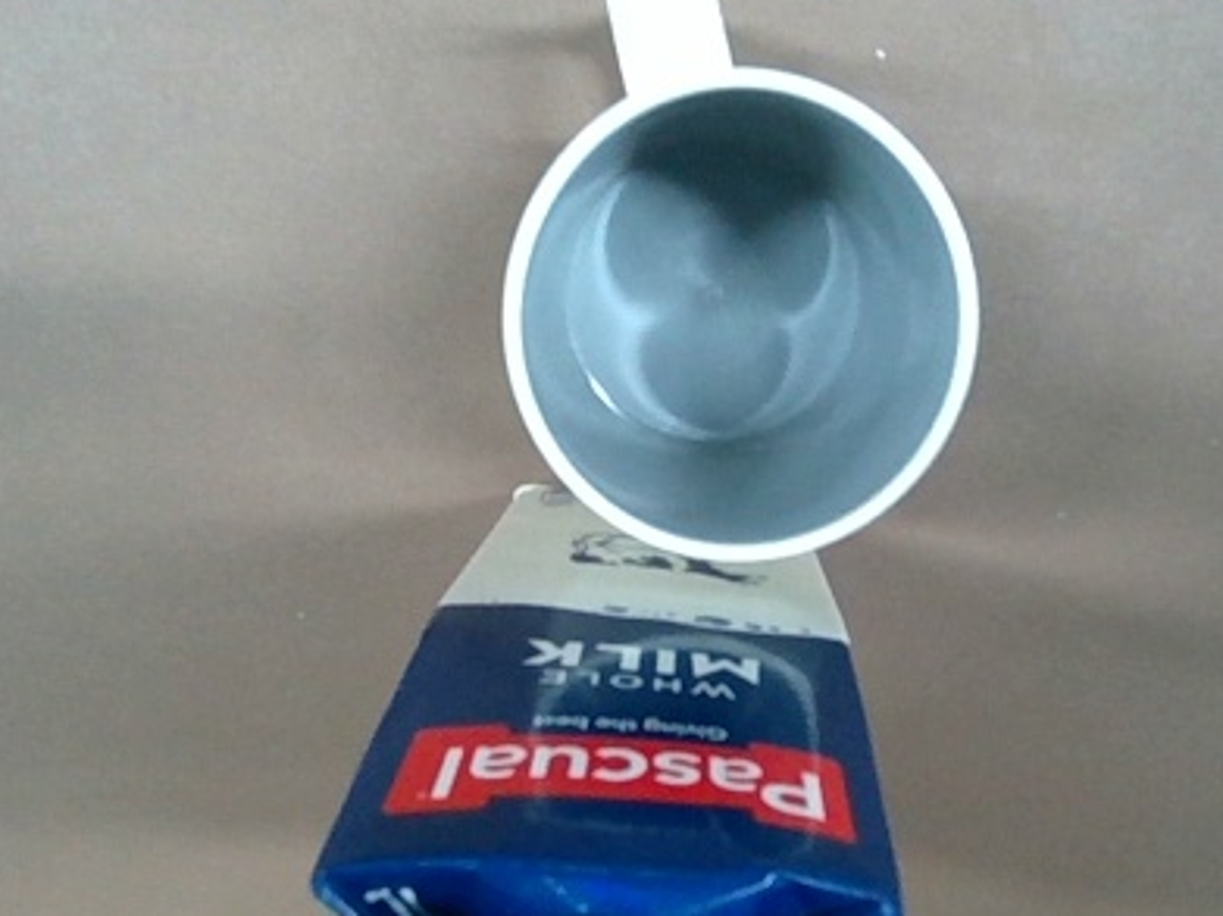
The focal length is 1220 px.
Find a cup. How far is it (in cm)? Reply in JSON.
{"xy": [739, 304], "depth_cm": 29.0}
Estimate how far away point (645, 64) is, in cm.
20.3
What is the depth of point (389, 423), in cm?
30.1
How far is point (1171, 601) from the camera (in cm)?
31.9
